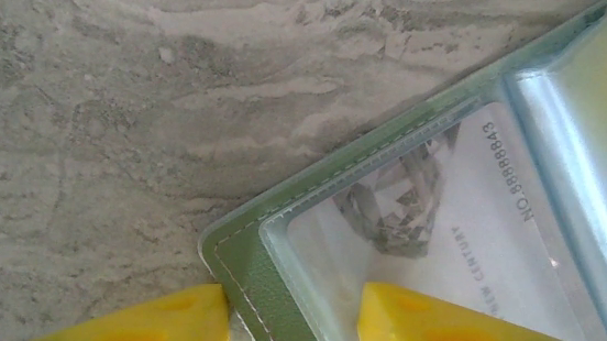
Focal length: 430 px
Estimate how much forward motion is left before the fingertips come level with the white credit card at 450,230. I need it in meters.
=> 0.009 m
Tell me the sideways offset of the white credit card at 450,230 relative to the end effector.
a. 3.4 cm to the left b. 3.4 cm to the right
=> b
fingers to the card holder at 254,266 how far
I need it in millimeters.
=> 12 mm
